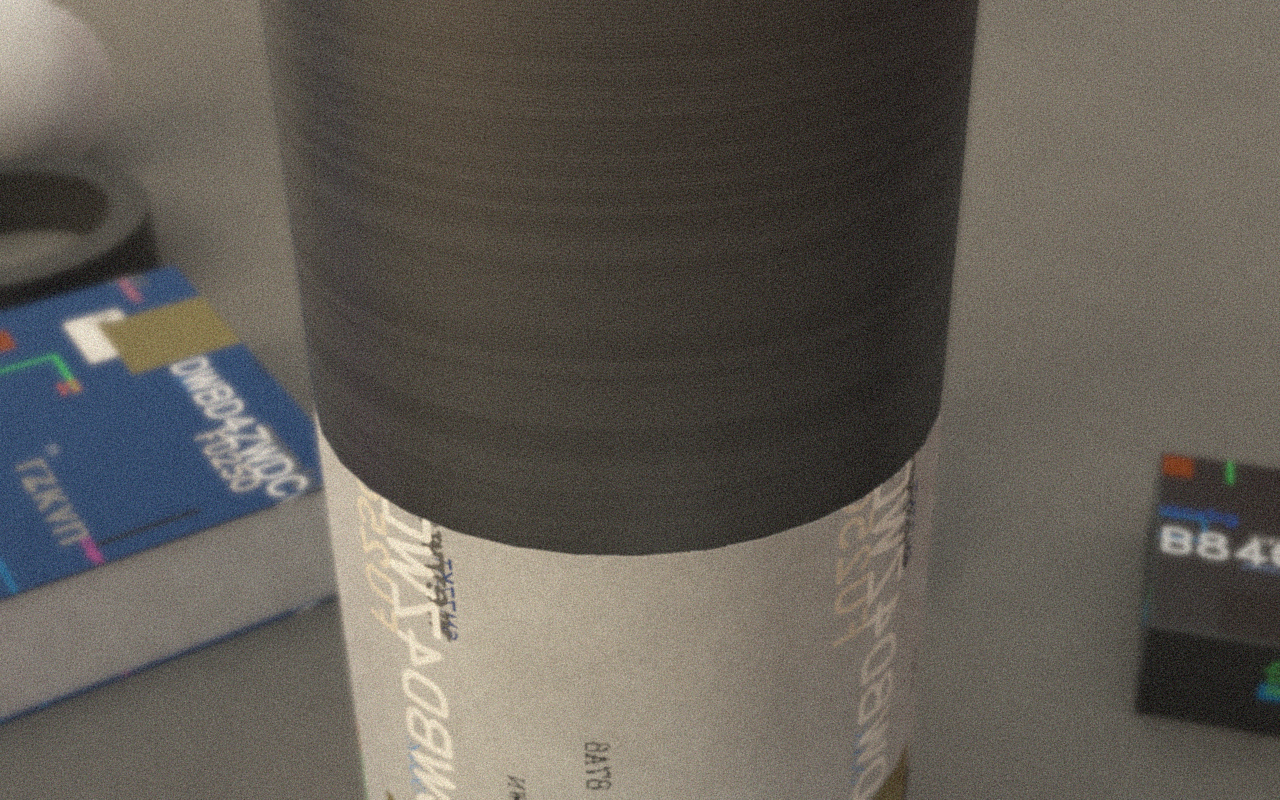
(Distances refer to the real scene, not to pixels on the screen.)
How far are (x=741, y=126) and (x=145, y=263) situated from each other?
0.445 m

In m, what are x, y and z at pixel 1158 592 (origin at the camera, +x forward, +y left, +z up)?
(0.401, -0.120, -0.045)

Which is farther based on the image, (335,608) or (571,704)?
(335,608)

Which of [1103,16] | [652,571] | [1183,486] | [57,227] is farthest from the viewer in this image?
[1103,16]

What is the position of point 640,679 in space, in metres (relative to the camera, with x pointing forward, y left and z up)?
(0.217, 0.000, -0.035)

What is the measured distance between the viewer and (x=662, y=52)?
0.174 meters

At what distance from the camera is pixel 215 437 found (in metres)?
0.448

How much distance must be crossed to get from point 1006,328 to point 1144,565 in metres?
0.129

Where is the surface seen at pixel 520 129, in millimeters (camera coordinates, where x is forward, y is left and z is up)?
(179, 12, 28)

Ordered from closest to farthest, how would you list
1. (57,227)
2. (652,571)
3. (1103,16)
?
1. (652,571)
2. (57,227)
3. (1103,16)

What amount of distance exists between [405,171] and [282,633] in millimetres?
270

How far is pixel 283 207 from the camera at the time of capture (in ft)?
2.115

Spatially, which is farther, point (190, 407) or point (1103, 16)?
point (1103, 16)

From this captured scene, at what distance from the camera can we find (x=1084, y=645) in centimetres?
42.8

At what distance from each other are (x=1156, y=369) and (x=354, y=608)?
0.361 meters

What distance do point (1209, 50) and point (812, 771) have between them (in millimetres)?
612

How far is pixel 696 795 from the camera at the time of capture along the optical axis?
22.9cm

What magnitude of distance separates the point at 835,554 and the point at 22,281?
400 millimetres

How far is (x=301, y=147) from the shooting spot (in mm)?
201

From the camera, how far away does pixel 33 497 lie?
16.81 inches

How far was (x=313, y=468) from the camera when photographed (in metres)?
0.436

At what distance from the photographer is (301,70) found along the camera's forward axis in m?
0.193
